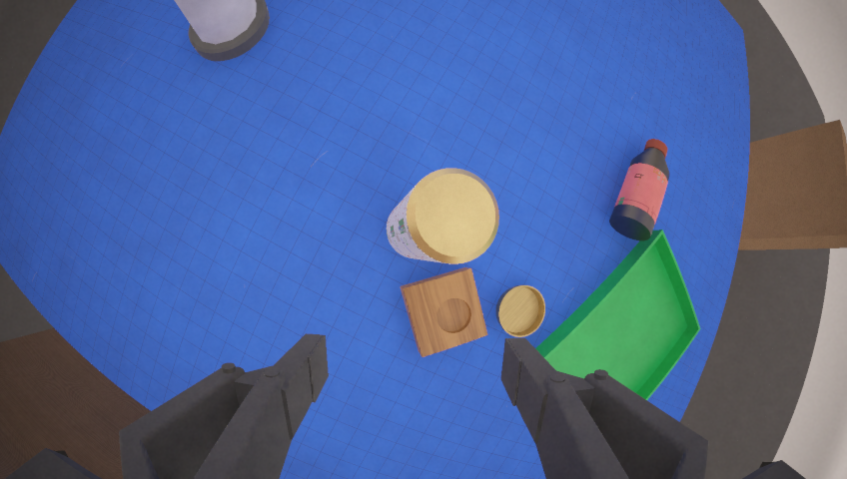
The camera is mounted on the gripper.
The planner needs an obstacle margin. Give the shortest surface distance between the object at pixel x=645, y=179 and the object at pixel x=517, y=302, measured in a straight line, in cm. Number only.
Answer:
12
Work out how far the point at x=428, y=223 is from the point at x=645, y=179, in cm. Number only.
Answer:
28
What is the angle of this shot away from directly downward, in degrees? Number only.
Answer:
11
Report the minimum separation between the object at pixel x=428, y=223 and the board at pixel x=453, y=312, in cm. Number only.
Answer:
2
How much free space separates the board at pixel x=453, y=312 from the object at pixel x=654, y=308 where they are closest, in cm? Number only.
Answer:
6
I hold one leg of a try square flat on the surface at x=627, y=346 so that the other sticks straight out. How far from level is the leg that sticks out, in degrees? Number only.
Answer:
90
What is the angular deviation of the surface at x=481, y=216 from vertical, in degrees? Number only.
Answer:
90
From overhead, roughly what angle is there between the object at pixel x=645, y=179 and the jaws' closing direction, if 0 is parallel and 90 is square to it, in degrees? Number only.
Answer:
60
